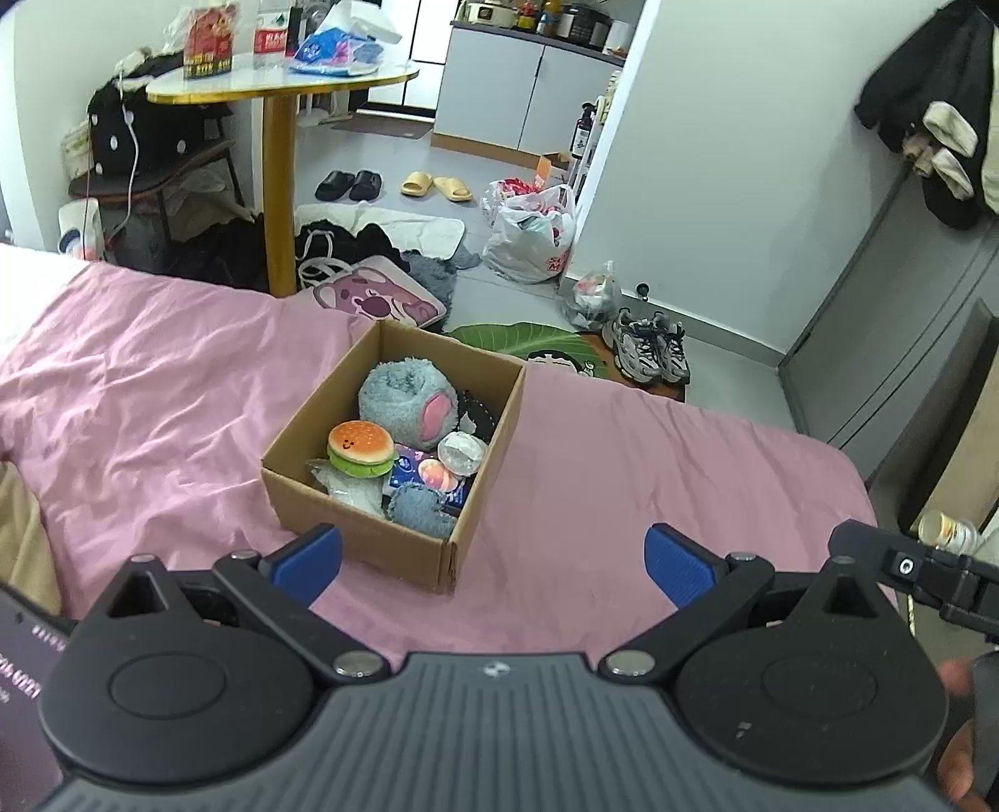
<question>If a claw at its widest opening fit the grey-blue plush with no room to spare, could it pick up the white plastic bag located at column 531, row 234?</question>
<answer>no</answer>
<question>At the same range, which of the white plastic bag located at column 531, row 234 or the grey-blue plush would return more points to a depth camera?</question>
<answer>the white plastic bag</answer>
